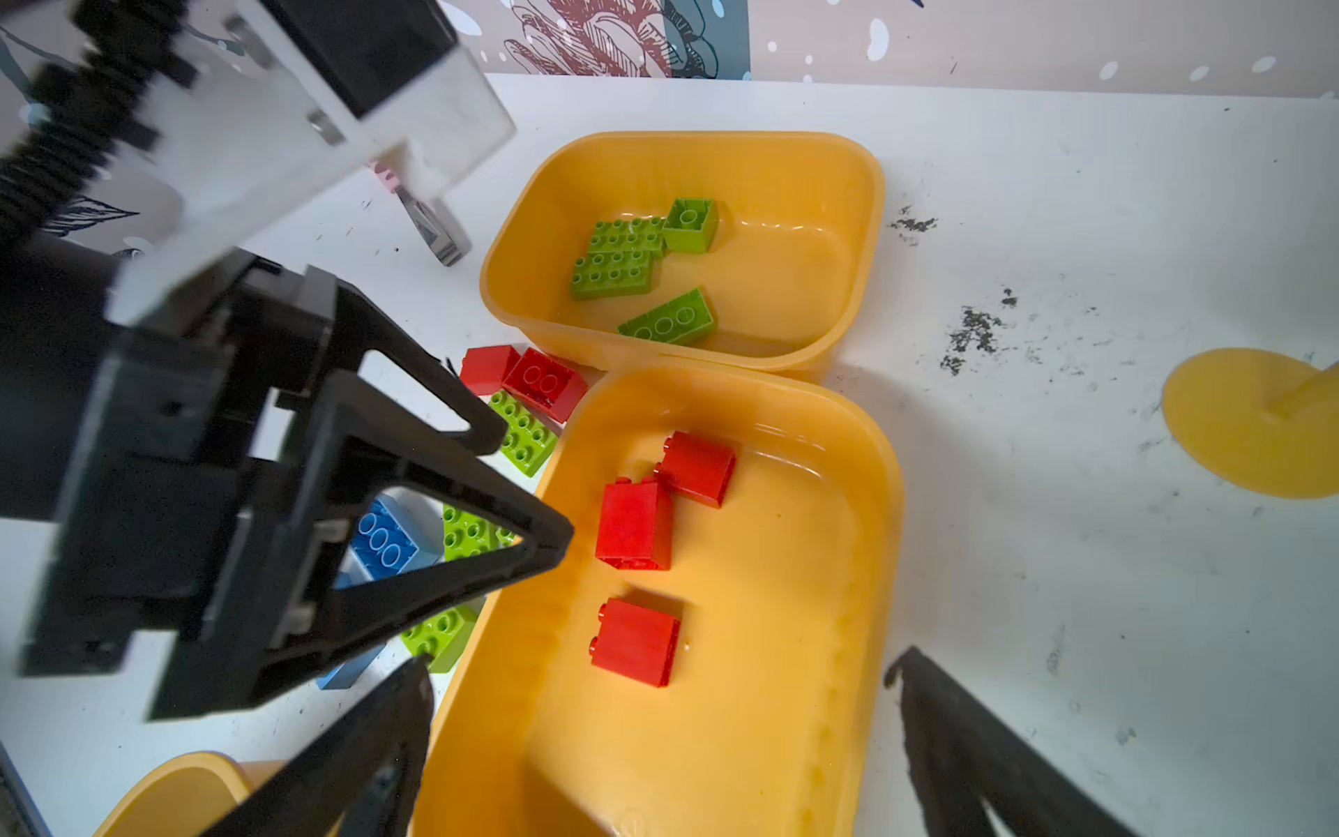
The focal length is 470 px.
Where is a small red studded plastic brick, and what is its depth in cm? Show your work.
Pixel: (694, 472)
Opposite edges: (664, 456), (729, 480)
Size in the image = √((729 - 664)² + (480 - 456)²) = 69 px
Real size ≈ 4.0 cm
Depth = focal length × real size / size in the image = 470 × 4.0 / 69 = 27.2 cm
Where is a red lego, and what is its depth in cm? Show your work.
Pixel: (634, 643)
Opposite edges: (600, 631), (674, 655)
Size in the image = √((674 - 600)² + (655 - 631)²) = 78 px
Real size ≈ 4.0 cm
Depth = focal length × real size / size in the image = 470 × 4.0 / 78 = 24.1 cm
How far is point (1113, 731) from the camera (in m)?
0.197
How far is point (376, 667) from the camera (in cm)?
28.8
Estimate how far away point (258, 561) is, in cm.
8.6
